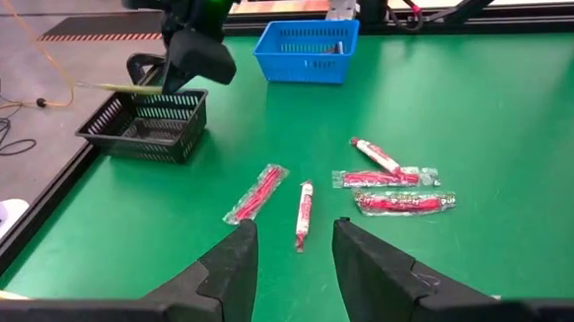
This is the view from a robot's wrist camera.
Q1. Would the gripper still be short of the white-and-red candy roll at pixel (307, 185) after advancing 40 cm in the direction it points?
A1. nope

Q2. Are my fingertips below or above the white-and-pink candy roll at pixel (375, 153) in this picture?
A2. below

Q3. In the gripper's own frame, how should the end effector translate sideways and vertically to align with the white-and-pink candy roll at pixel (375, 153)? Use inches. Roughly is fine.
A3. right: 5 in, down: 2 in

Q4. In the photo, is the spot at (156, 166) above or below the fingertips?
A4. above

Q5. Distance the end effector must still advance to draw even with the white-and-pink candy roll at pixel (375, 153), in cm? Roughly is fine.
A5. 27 cm

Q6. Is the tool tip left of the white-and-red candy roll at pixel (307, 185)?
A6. yep

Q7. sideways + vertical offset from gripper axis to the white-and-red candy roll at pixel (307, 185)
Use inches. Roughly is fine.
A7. right: 1 in, down: 3 in

